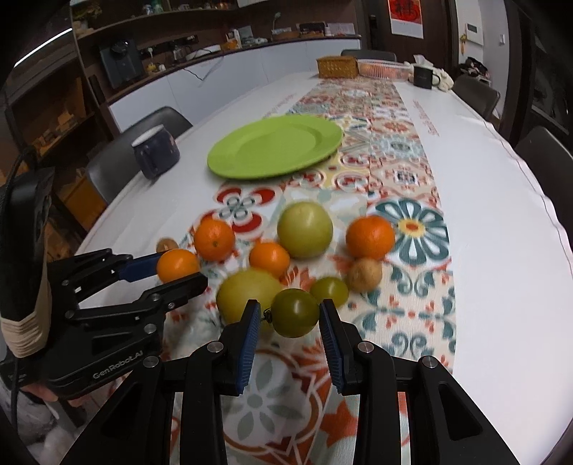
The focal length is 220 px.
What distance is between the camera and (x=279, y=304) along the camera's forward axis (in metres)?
0.117

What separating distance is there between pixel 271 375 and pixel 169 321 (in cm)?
11.0

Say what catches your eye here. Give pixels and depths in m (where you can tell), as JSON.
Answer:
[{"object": "black mug", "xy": [423, 76]}, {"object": "dark blue mug", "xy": [155, 155], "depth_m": 0.336}, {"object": "wicker basket", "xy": [337, 67], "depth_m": 0.677}, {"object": "small dark green fruit", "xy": [295, 313], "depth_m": 0.113}]

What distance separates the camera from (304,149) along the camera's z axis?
309mm

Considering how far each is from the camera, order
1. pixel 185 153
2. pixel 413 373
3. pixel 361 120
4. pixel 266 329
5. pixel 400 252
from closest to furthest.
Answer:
pixel 413 373 → pixel 266 329 → pixel 400 252 → pixel 361 120 → pixel 185 153

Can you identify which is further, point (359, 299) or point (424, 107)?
point (424, 107)

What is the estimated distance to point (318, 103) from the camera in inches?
18.79

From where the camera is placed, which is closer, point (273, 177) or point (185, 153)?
point (273, 177)

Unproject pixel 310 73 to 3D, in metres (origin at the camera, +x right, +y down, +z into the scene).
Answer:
(0.103, -0.882, 0.873)

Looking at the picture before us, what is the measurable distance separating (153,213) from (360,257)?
0.298 metres

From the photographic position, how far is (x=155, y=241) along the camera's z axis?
9.79 inches

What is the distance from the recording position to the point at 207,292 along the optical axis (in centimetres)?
19.1

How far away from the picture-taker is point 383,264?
0.180 m

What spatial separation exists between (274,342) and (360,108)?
0.508 metres

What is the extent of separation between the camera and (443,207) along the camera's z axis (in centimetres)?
20.7

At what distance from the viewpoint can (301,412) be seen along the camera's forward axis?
0.119 metres

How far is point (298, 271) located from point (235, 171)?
0.176m

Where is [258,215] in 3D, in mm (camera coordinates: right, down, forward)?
(-35, -34, 242)
